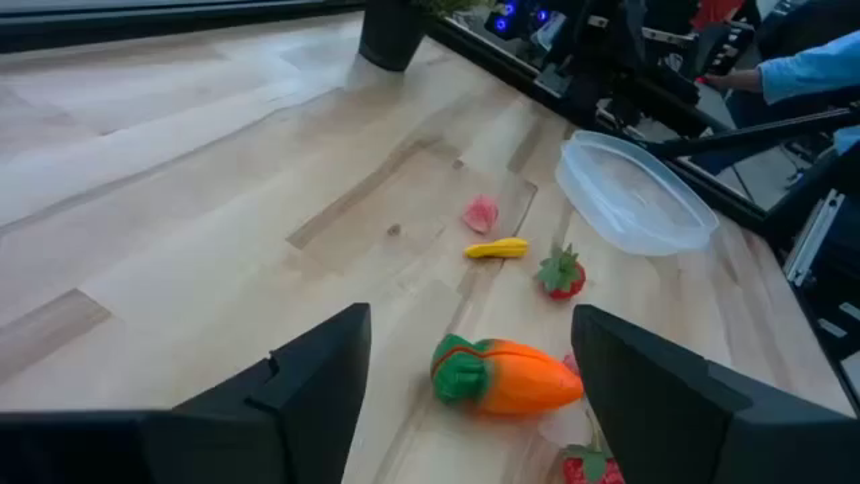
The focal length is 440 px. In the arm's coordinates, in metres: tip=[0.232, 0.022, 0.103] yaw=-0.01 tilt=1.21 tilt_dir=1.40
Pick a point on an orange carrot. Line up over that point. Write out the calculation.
Orange carrot: pixel (508, 377)
Where the gripper would land: below the picture
Gap right in the picture ≈ 0.070 m
Gap up in the picture ≈ 0.055 m
Picture right, in the arm's axes = (cos(yaw), sin(yaw)) = (cos(-0.01), sin(-0.01)) = (1.000, -0.010)
Picture up, in the arm's axes = (-sin(yaw), cos(yaw)) = (0.010, 1.000)
Move = gap right * picture right + gap up * picture up = 0.070 * (1.000, -0.010) + 0.055 * (0.010, 1.000) = (0.071, 0.054) m
Goal = tip + move = (0.232, 0.022) + (0.071, 0.054) = (0.303, 0.076) m
Distance to move = sqrt(0.071^2 + 0.054^2) = 0.089 m
Lined up before moving (within 0.02 m)? 0.089 >= 0.02, so no
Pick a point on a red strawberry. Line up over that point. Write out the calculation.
Red strawberry: pixel (562, 274)
Where the gripper would land: below the picture
Gap right in the picture ≈ 0.139 m
Gap up in the picture ≈ 0.164 m
Picture right, in the arm's axes = (cos(yaw), sin(yaw)) = (cos(-0.01), sin(-0.01)) = (1.000, -0.010)
Picture up, in the arm's axes = (-sin(yaw), cos(yaw)) = (0.010, 1.000)
Move = gap right * picture right + gap up * picture up = 0.139 * (1.000, -0.010) + 0.164 * (0.010, 1.000) = (0.141, 0.163) m
Goal = tip + move = (0.232, 0.022) + (0.141, 0.163) = (0.373, 0.185) m
Distance to move = sqrt(0.141^2 + 0.163^2) = 0.216 m
Lined up before moving (within 0.02 m)? 0.216 >= 0.02, so no
